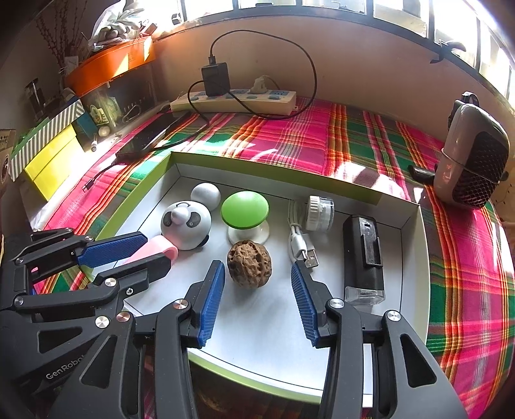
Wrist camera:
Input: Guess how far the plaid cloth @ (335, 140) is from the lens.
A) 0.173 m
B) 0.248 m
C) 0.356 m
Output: B
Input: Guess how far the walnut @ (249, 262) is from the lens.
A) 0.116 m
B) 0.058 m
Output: A
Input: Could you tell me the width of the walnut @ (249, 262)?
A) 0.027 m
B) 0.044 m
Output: A
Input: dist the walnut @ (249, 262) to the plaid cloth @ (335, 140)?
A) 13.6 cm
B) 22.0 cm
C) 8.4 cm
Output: B
